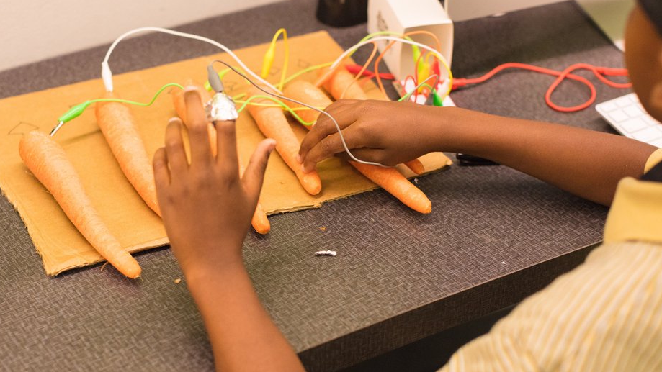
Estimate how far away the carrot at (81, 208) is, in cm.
88.4
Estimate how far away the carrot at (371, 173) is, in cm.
92.0
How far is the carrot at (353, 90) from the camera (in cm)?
107.3
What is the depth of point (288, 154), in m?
0.983
